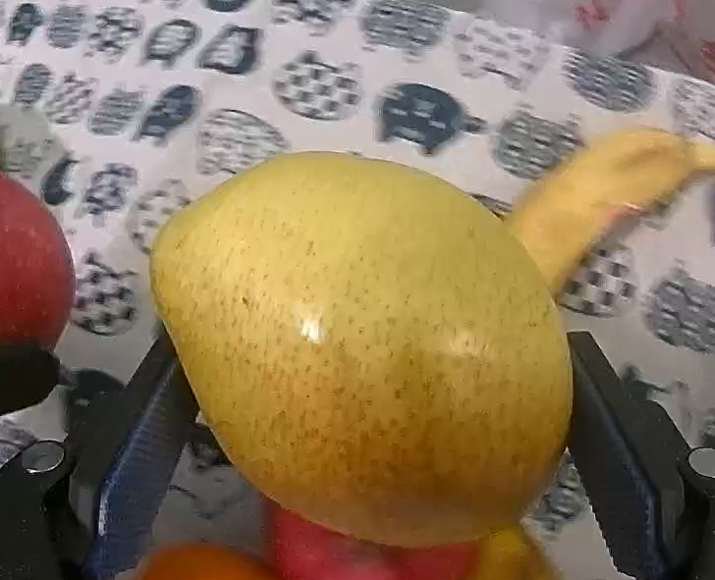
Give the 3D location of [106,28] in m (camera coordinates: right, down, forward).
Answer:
(-0.156, -0.154, 0.323)

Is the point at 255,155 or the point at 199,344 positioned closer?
the point at 199,344

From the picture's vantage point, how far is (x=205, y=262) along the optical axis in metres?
0.095

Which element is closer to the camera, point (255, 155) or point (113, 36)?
point (255, 155)

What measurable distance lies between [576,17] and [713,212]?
1.518 ft

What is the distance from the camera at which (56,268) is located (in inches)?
5.91

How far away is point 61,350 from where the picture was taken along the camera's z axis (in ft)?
0.811

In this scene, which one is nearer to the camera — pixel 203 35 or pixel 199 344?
pixel 199 344

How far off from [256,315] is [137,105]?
25.4 centimetres

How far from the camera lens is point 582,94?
0.797 ft

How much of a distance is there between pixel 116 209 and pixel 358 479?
216 mm

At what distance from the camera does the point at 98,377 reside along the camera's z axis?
24.5 cm

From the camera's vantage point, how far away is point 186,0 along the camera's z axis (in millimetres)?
311

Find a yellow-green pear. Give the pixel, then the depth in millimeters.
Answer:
(361, 346), 85 millimeters

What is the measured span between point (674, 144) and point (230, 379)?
0.660 feet

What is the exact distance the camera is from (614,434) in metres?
0.085

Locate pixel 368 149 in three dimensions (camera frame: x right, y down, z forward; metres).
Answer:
(0.005, -0.063, 0.267)

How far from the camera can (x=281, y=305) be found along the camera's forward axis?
88 mm
